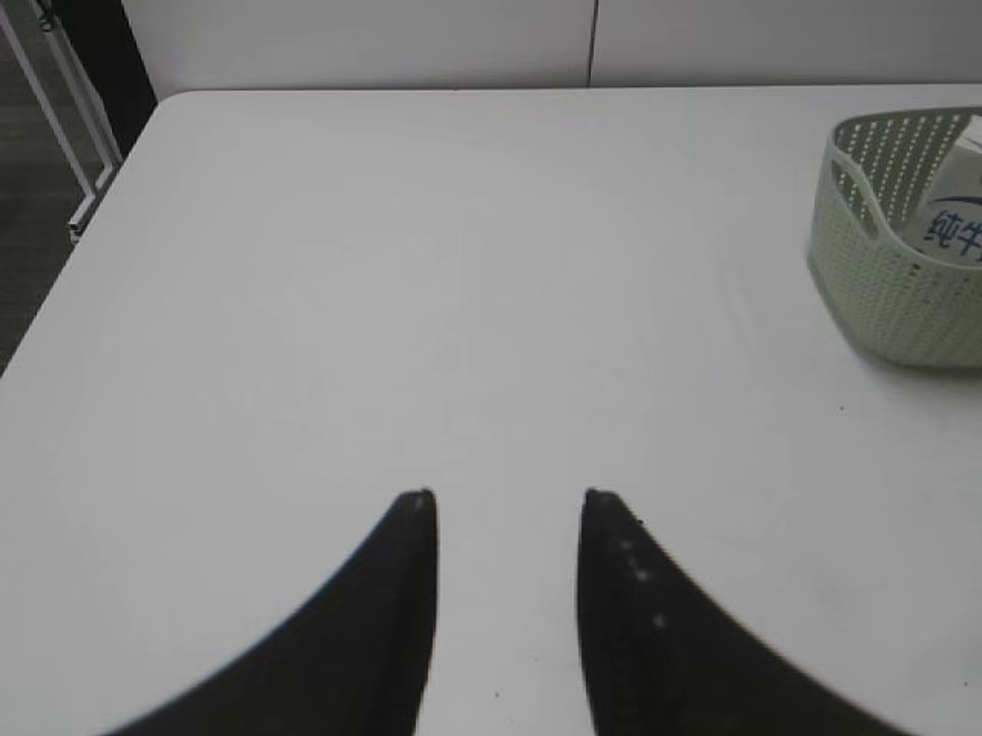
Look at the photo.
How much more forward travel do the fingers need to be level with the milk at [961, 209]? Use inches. Roughly 13 in.
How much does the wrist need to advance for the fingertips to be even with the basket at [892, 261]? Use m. Roughly 0.27 m.
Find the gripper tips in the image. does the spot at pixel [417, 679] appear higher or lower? Lower.
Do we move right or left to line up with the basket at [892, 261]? Right.
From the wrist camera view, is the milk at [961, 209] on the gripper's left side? No.
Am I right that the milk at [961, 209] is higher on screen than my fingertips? Yes.
